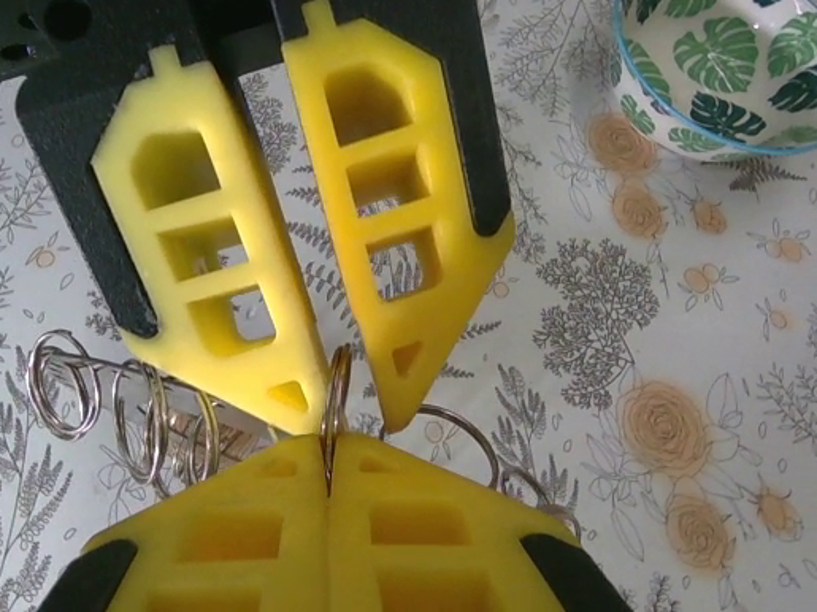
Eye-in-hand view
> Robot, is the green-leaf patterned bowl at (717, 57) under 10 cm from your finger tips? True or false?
false
